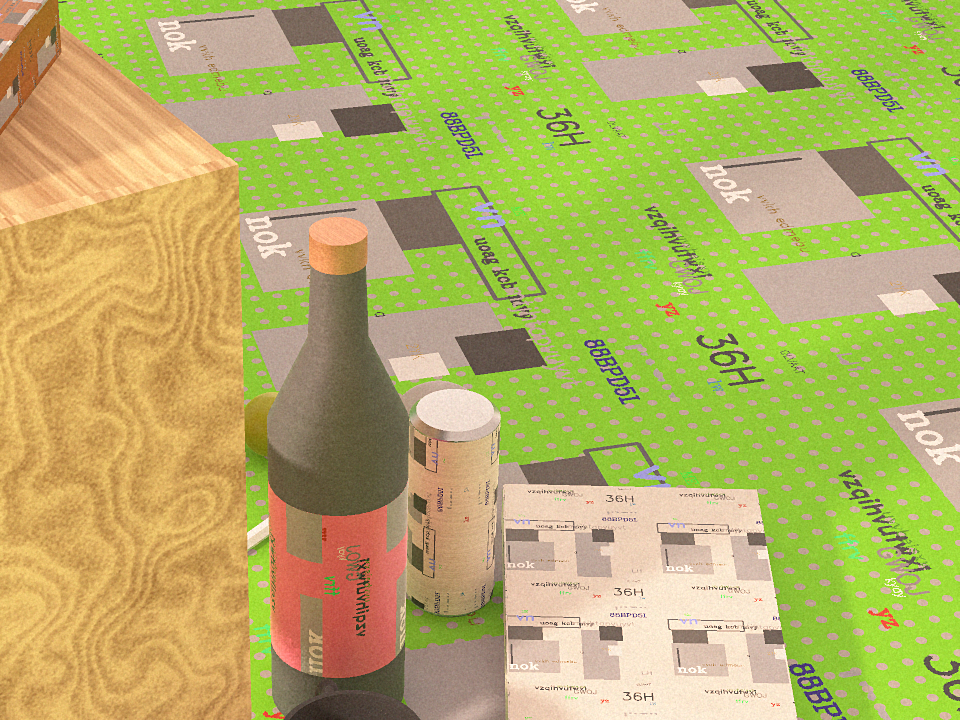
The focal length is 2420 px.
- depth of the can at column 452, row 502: 1.40 m
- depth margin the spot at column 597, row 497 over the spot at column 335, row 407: 0.26 m
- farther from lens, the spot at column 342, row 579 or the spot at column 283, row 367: The spot at column 283, row 367
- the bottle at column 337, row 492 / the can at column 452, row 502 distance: 0.14 m
